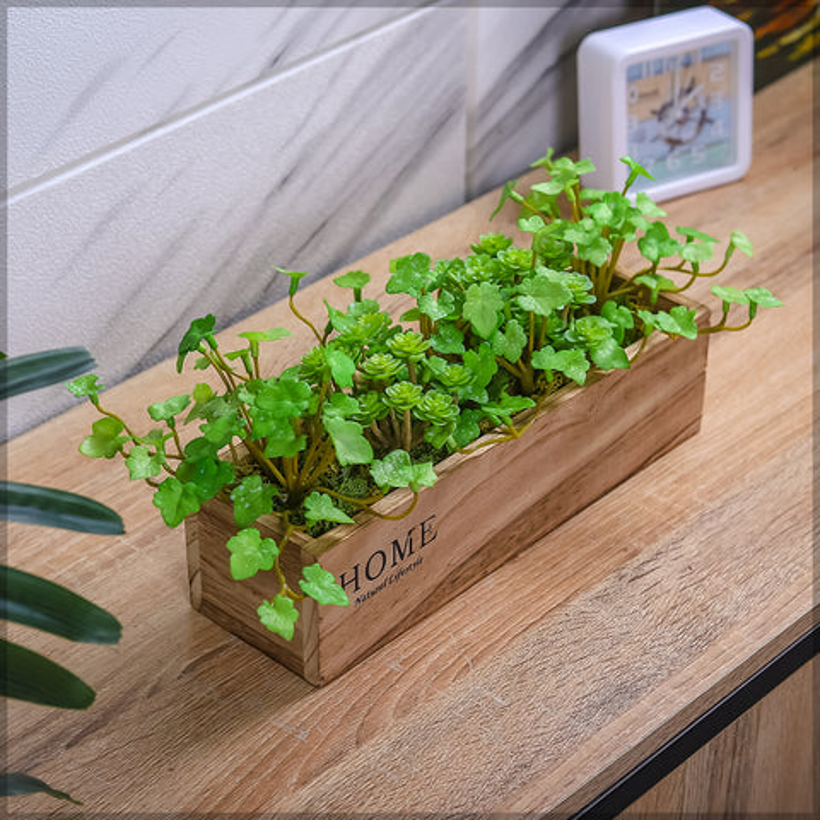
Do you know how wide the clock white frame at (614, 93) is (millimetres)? The clock white frame at (614, 93): about 115 mm.
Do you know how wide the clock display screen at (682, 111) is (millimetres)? The clock display screen at (682, 111): about 83 mm.
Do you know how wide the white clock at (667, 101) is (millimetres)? The white clock at (667, 101): about 125 mm.
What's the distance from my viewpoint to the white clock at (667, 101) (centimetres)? Roughly 113.5 cm from the viewpoint.
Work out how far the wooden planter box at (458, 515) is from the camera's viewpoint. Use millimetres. Roughly 865 mm from the viewpoint.
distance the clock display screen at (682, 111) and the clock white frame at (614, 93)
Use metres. I'd say 0.066 m.
